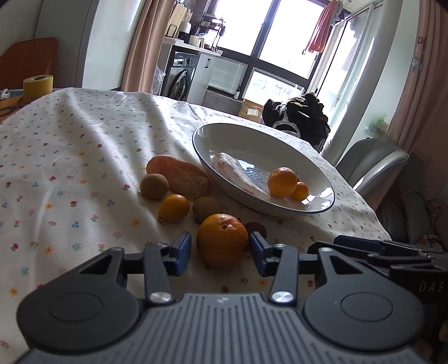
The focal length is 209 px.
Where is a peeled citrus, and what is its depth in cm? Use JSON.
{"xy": [179, 177], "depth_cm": 21.4}
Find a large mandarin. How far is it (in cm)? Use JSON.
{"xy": [222, 241], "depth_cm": 13.5}
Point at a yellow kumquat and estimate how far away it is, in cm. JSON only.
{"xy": [173, 208], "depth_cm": 17.3}
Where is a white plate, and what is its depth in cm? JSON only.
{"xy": [213, 132], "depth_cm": 29.9}
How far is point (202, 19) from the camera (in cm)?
209.5
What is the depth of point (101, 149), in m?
0.210
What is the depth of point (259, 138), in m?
0.347
